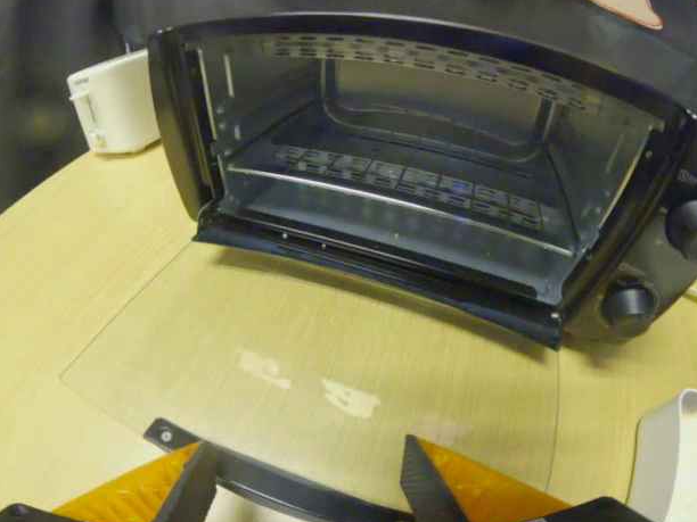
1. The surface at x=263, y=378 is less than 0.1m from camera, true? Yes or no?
No.
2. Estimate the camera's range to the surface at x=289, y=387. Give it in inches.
7.8in.
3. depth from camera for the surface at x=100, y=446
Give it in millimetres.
158mm.
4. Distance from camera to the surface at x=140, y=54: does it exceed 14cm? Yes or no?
Yes.
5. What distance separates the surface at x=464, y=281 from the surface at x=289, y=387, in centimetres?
12.8cm.
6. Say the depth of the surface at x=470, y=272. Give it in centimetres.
22.6cm.
